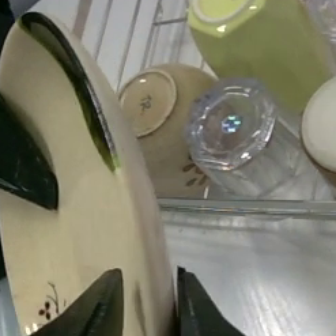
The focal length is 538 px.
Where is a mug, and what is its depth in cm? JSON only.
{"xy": [259, 29], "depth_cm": 34.1}
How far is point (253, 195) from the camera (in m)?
0.375
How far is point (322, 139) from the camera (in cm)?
31.0
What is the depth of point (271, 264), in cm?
42.5
